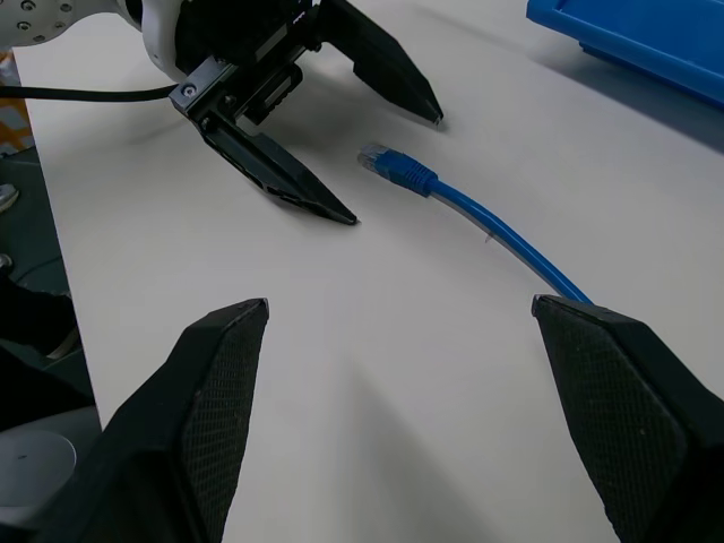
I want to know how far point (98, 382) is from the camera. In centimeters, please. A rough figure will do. Approximately 19 centimeters.
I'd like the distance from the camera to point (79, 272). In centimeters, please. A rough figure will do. Close to 23 centimeters.
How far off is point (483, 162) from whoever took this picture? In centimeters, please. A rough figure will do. 20 centimeters from the camera.
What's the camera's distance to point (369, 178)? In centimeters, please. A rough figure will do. Roughly 21 centimeters from the viewpoint.
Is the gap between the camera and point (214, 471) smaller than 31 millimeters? No.
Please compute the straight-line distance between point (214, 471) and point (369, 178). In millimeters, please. ~166 millimeters
